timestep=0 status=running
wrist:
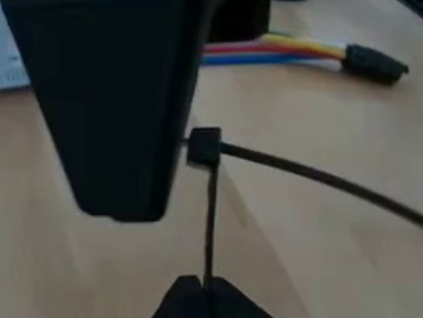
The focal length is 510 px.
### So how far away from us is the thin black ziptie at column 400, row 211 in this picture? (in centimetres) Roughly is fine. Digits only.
26

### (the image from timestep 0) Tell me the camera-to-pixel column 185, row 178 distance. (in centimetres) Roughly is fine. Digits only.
25

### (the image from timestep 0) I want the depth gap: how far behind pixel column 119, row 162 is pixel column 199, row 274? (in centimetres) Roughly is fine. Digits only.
12

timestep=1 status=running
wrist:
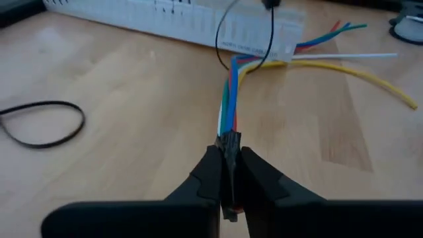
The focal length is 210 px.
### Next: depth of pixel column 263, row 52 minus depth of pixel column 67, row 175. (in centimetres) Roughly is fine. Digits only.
12

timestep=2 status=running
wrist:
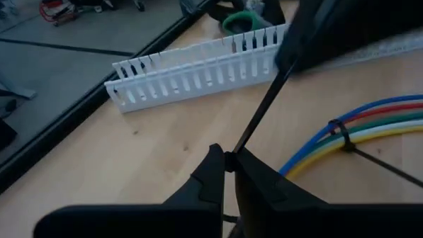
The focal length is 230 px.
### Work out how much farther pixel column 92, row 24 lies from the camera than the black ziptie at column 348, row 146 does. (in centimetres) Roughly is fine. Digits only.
274

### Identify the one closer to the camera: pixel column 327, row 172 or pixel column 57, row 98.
pixel column 327, row 172

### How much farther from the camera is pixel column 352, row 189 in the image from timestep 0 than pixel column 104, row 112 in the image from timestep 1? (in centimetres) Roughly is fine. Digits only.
7

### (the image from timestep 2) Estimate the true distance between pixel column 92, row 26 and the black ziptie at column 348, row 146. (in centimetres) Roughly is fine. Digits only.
338

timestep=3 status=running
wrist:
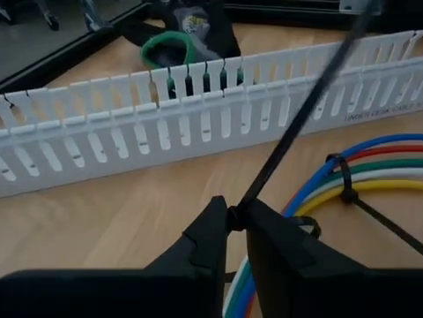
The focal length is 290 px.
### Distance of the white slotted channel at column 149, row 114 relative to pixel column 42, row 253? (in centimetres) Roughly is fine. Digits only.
10

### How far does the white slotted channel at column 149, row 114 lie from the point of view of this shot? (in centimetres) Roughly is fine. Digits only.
17

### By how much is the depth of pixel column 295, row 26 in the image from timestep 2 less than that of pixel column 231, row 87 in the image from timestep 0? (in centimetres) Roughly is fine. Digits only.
23

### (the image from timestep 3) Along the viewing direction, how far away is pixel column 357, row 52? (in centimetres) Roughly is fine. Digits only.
24

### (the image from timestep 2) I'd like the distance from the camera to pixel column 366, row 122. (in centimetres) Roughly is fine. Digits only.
22

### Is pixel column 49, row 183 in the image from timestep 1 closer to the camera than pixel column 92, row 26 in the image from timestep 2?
yes

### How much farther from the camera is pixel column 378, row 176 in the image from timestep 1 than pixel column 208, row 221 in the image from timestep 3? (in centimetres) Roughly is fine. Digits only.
9

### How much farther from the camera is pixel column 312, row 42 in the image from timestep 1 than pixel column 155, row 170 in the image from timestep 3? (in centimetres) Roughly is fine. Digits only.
12

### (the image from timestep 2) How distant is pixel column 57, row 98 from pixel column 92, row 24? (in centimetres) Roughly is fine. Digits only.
158

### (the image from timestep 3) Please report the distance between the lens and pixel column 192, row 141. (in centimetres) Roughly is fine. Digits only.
19

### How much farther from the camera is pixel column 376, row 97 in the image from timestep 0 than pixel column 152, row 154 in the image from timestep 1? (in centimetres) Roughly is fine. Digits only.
17

